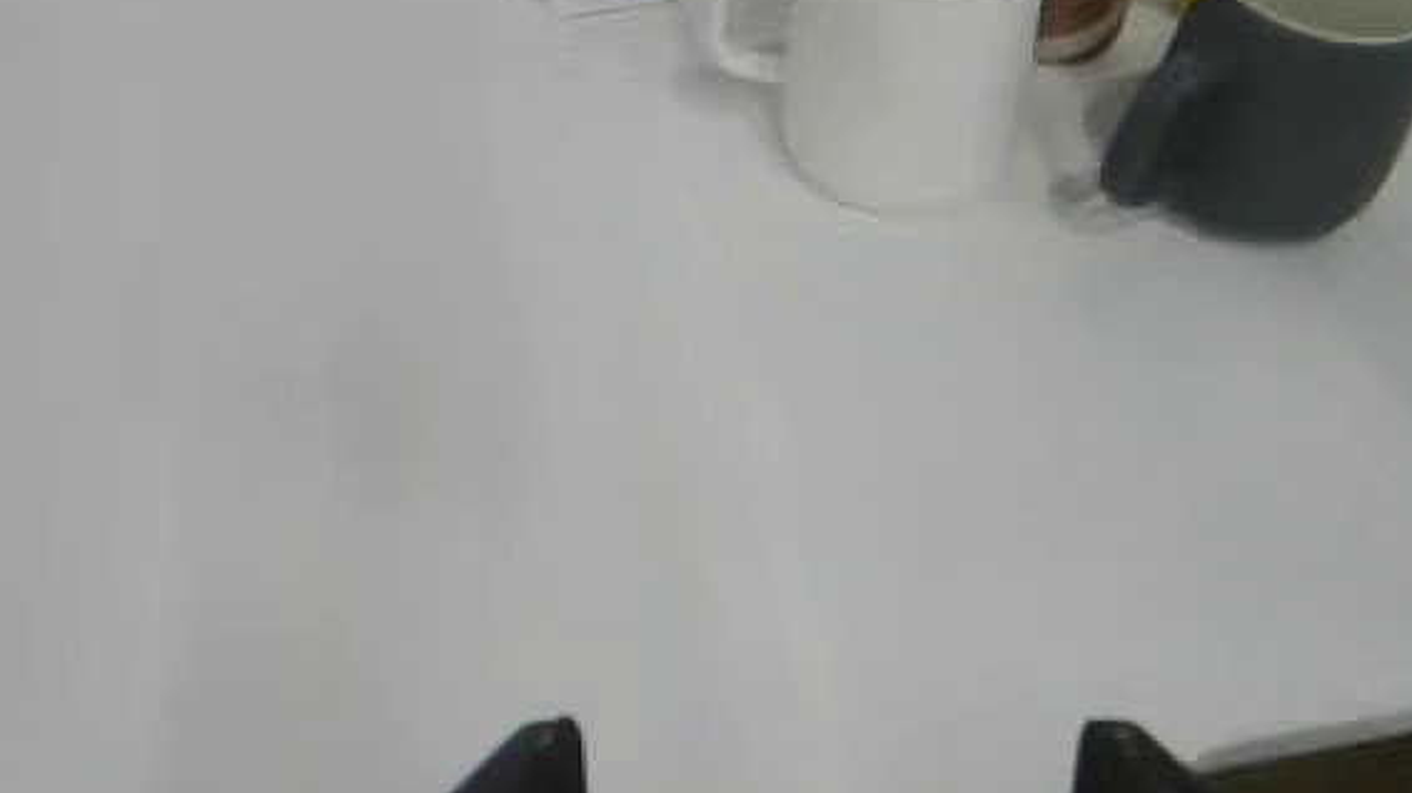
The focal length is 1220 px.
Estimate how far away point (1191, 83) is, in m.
0.403
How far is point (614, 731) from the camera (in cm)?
31.5
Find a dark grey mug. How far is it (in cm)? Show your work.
Location: (1266, 128)
Opposite edges: (1175, 35), (1400, 147)
Apparent span = √((1400 − 1175)² + (147 − 35)²) = 251 px
Physical span ≈ 8.5 cm
Distance = focal length × physical span ÷ apparent span = 1220 × 8.5 ÷ 251 = 41.3 cm
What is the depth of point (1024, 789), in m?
0.310
